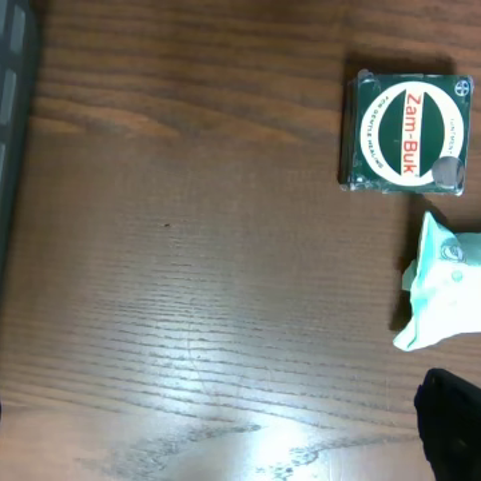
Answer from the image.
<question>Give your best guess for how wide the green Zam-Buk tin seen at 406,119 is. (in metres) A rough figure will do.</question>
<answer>0.07 metres</answer>
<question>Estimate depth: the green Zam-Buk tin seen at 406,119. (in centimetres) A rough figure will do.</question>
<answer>23 centimetres</answer>
